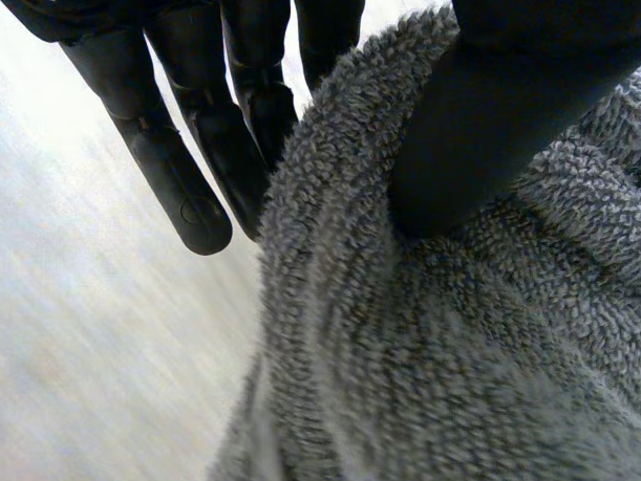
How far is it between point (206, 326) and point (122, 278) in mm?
134

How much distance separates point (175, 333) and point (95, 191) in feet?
0.77

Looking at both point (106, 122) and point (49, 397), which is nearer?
point (49, 397)

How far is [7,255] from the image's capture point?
1.725ft

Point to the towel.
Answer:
(451,349)

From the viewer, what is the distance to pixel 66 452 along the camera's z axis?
0.49 metres

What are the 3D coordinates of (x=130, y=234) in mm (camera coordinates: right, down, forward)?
(-271, -9, 584)

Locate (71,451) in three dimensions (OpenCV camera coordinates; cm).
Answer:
(-30.7, 26.1, 49.7)

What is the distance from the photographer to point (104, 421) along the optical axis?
51.6 cm

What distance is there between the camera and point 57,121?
58.8 centimetres

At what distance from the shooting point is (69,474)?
19.33 inches

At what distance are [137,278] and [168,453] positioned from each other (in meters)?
0.24

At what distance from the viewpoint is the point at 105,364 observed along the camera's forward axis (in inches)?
20.98

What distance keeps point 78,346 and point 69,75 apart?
399 mm

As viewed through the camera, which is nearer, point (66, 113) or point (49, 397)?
point (49, 397)

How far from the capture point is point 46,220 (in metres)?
0.55

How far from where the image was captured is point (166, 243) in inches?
23.52
